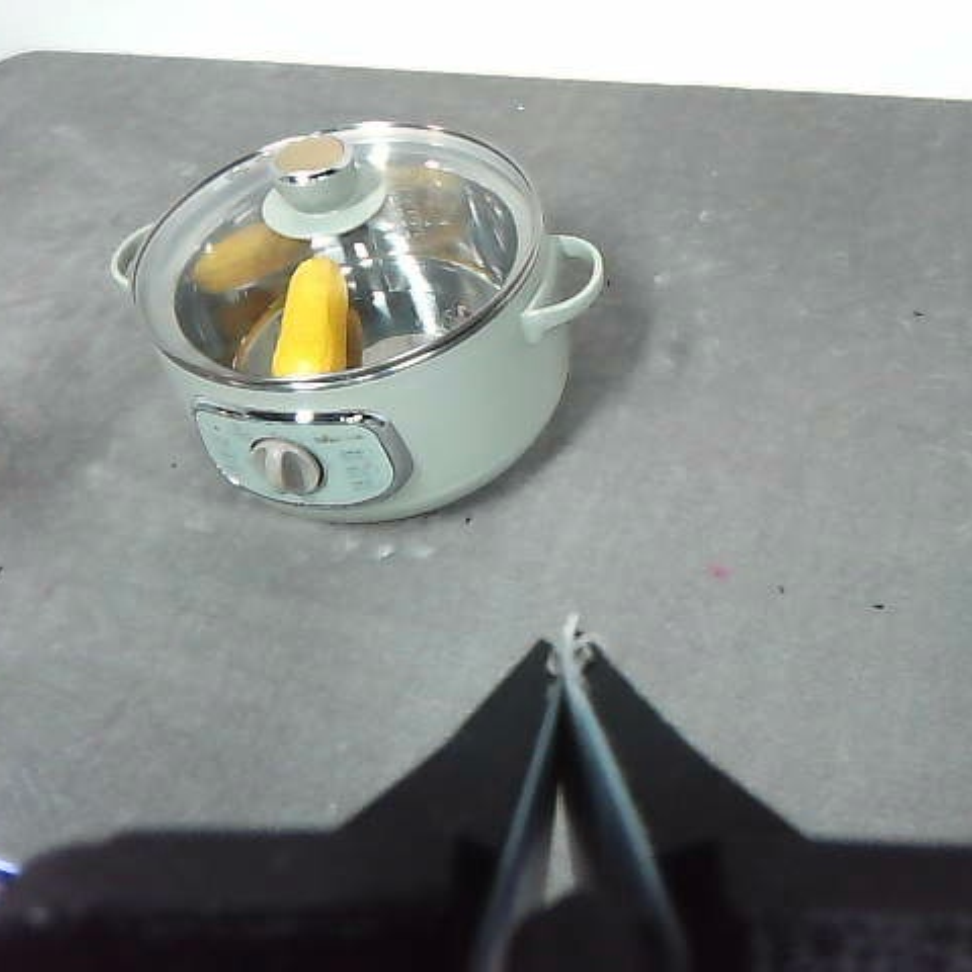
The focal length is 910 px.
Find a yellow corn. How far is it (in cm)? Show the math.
Location: (314, 318)
Edge pixels: (282, 315), (353, 320)
Size in pixels = √((353 − 282)² + (320 − 315)²) = 71 px
Real size ≈ 4.6 cm
Depth = focal length × real size / size in pixels = 910 × 4.6 / 71 = 59.0 cm
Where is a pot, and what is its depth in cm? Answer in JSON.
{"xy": [363, 335], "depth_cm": 63.2}
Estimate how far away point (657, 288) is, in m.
0.682
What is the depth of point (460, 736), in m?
0.098
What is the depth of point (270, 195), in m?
0.517
